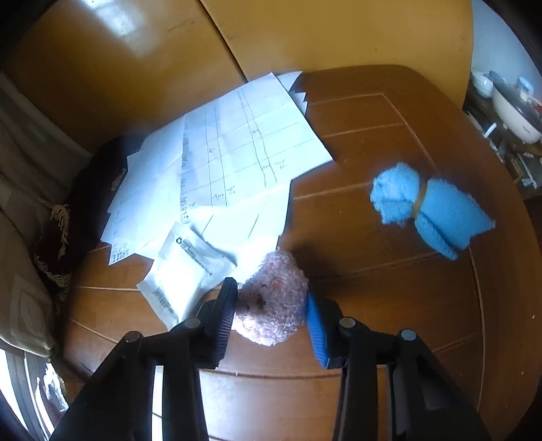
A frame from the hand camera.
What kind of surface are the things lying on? They are on a brown wooden surface with dark grooves and light reflections.
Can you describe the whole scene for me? Two dark gripper fingers reach in from the bottom towards a crumpled, pale item on a brown wooden surface. White sheets of paper and a small whitish packet lie to the left, and a blue cloth tied around its middle lies to the right. Some household items, including a white bowl, are partly visible at the right edge.
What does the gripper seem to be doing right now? It seems to be grasping or releasing a crumpled, pale pinkish item.
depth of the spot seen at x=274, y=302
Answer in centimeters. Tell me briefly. About 9.9 cm from the camera.
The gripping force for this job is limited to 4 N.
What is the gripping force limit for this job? 4 N
